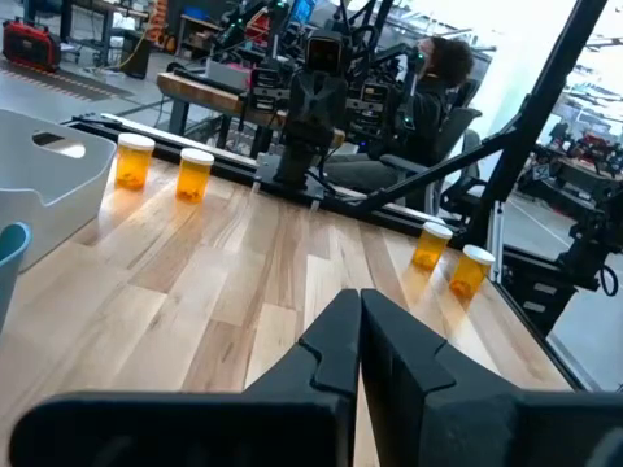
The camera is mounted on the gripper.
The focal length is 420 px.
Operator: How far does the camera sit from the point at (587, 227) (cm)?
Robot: 79.3 cm.
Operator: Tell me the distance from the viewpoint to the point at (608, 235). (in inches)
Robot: 30.3 in.
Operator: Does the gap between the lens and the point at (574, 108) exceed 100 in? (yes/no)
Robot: Yes.
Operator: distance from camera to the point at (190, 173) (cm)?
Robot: 60.1 cm.
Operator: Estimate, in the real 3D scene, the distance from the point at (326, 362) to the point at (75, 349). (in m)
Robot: 0.303 m.
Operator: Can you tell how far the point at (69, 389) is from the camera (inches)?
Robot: 10.9 in.
